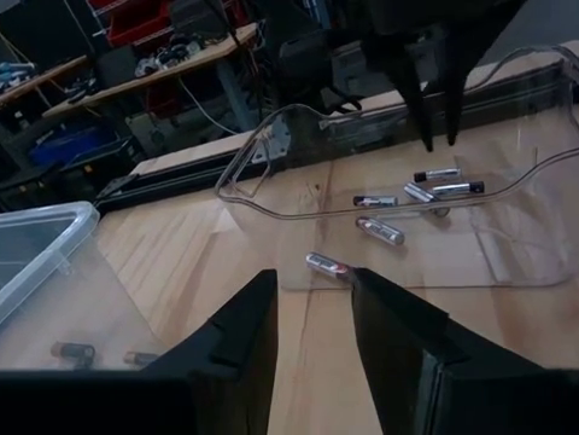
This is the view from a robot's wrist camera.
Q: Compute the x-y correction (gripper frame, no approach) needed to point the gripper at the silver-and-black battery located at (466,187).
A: 16.8 centimeters to the right, 3.9 centimeters down
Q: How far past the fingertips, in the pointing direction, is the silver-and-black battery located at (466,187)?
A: 25.5 centimeters
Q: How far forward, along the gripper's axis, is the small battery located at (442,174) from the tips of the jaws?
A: 28.6 centimeters
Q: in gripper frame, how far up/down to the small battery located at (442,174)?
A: 3.4 centimeters down
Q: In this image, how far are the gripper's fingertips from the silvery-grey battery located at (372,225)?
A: 26.2 centimeters
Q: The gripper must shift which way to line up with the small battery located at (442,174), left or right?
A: right
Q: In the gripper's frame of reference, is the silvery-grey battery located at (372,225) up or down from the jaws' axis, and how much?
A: 7.1 centimeters down
